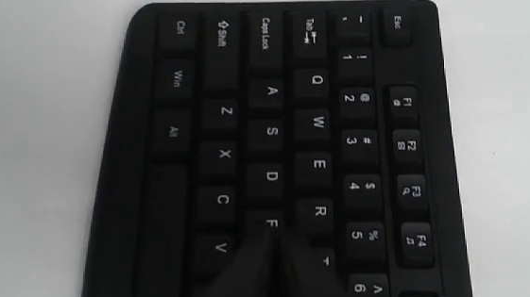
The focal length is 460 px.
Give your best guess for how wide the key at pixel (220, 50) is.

0.6 inches

